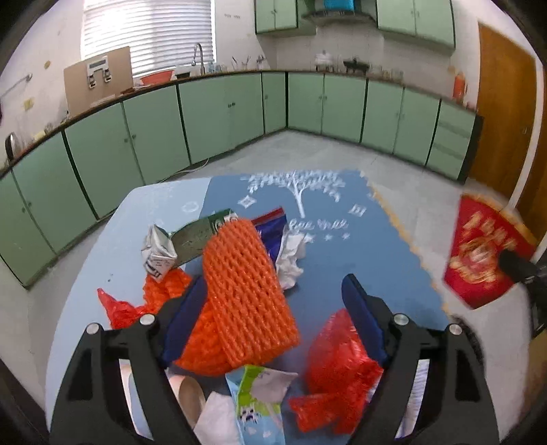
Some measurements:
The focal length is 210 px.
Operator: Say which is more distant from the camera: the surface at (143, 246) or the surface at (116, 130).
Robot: I think the surface at (116, 130).
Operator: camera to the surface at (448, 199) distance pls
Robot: It's about 127.2 cm away.
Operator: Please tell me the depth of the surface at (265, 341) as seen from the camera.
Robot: Depth: 12.0 cm.
